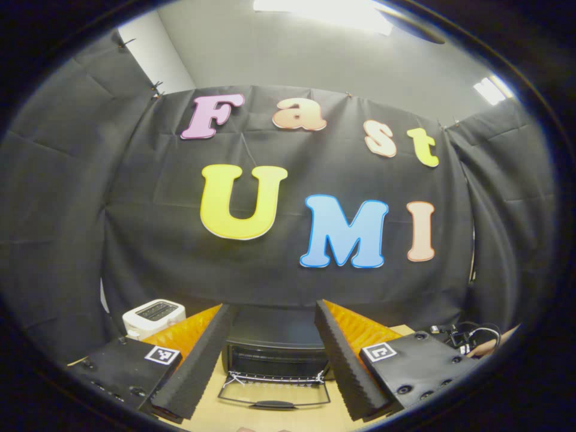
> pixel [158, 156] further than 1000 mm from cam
no
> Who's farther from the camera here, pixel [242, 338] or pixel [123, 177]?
pixel [123, 177]
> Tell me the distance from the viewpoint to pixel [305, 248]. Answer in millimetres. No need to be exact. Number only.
715
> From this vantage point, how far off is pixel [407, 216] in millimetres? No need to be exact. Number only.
762
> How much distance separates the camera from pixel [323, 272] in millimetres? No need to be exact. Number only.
699
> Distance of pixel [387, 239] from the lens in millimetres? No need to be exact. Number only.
732
